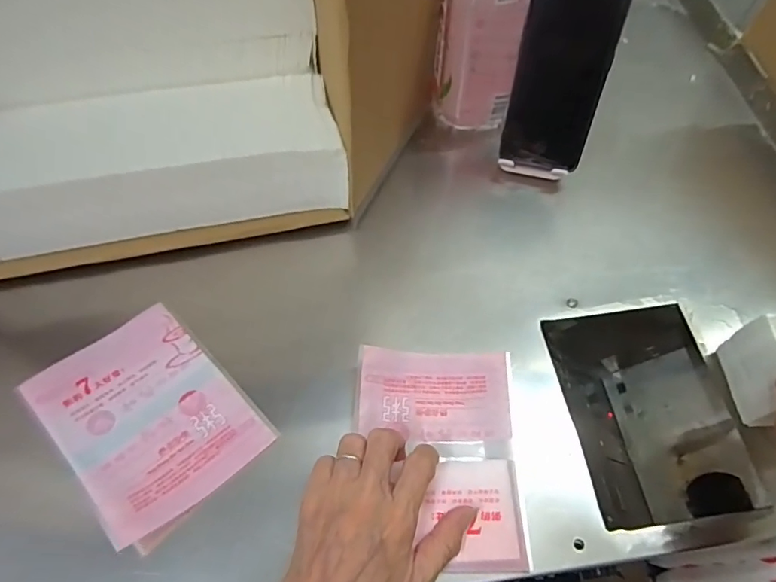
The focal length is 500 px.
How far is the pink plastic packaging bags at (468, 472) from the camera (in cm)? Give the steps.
Edge pixels: (427, 353), (451, 572)
Real span ≈ 16.2 cm
Span in the image = √((451 - 427)² + (572 - 353)²) = 220 px
Distance = focal length · real span / span in the image = 500 · 16.2 / 220 = 36.8 cm
